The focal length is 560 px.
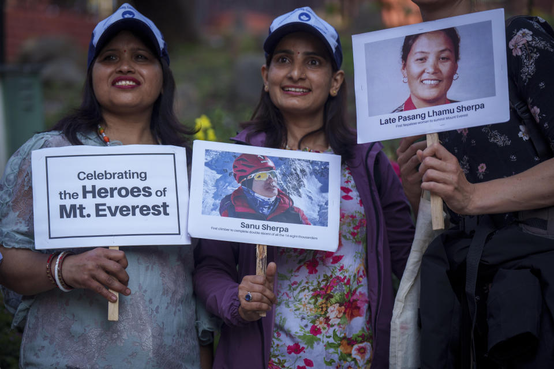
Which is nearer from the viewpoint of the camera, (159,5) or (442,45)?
(442,45)

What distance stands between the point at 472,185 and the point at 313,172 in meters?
0.75

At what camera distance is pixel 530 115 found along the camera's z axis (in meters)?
2.31

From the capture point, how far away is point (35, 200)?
2518mm

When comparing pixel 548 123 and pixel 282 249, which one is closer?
pixel 548 123

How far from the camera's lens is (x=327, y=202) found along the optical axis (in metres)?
2.67

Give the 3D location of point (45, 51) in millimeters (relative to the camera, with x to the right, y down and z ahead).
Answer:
(-5530, -3183, 13297)

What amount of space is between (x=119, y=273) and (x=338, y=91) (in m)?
1.52

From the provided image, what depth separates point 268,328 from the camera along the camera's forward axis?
2.61 m

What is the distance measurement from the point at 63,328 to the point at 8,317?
1570mm

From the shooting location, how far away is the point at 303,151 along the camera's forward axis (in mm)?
2721

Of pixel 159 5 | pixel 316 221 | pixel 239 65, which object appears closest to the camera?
pixel 316 221

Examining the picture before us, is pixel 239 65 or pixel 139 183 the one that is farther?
pixel 239 65

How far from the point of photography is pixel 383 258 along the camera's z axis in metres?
2.76

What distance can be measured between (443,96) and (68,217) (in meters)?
1.78

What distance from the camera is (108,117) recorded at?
287 cm

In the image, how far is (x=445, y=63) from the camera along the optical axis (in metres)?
2.49

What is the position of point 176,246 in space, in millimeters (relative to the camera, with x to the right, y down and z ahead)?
(-502, 309, 2771)

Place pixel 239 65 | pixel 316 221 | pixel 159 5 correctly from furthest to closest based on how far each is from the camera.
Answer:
pixel 159 5 > pixel 239 65 > pixel 316 221

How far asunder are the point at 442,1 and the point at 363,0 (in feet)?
34.3

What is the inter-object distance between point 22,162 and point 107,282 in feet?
2.37

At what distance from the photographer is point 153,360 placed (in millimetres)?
2537

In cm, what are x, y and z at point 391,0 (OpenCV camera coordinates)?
(182, -292, 881)
